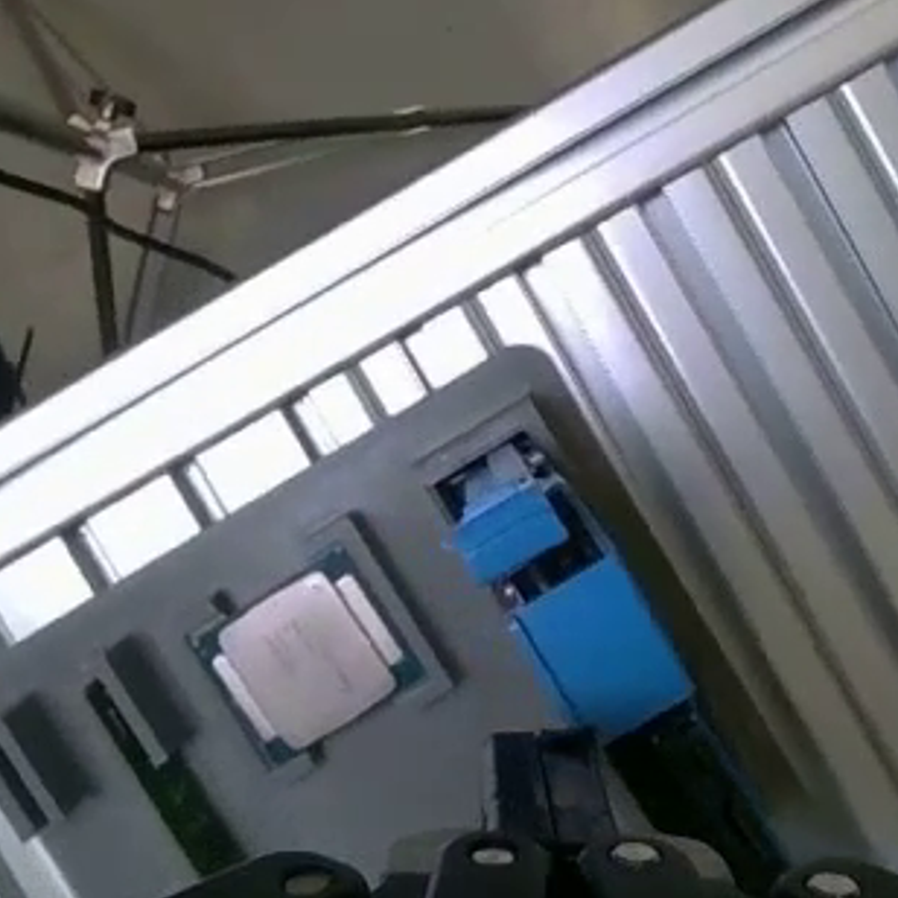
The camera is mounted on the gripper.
[request] width check, the square silver processor chip vs 3cm: is it wider
(yes/no)
[reply] Yes
